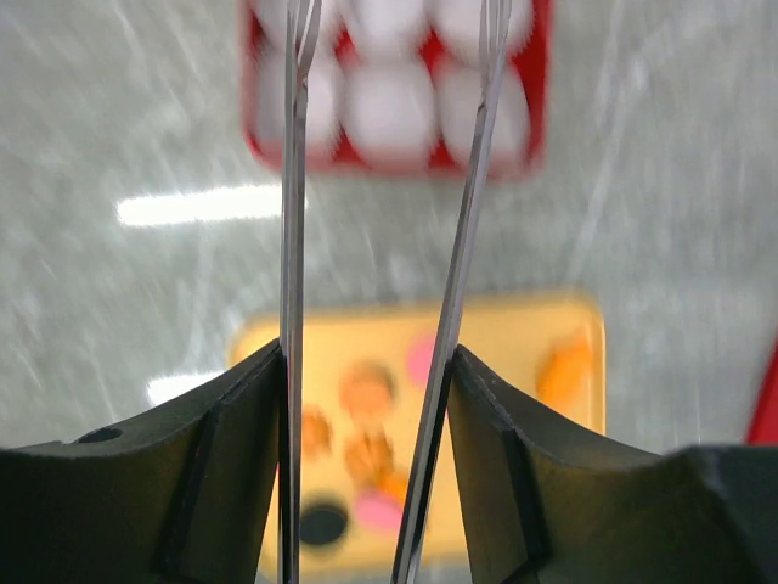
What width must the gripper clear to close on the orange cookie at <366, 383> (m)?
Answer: 0.041 m.
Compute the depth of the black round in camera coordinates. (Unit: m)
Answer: 0.389 m.
